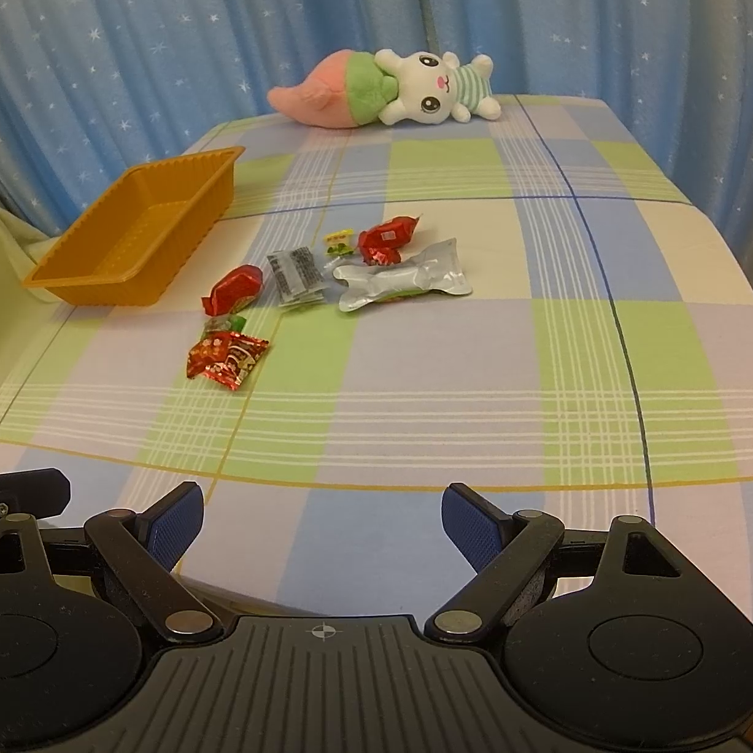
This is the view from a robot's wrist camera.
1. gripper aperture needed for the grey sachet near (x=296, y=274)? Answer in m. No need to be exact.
Roughly 0.04 meters.
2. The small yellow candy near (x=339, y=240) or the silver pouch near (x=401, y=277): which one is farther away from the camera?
The small yellow candy.
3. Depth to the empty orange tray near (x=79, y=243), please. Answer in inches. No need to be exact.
Roughly 21 inches.
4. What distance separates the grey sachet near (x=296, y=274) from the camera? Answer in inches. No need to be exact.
Roughly 16 inches.
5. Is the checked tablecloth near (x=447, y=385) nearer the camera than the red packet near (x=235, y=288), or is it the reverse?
The checked tablecloth.
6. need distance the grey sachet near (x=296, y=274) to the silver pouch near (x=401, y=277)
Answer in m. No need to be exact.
Roughly 0.10 meters.
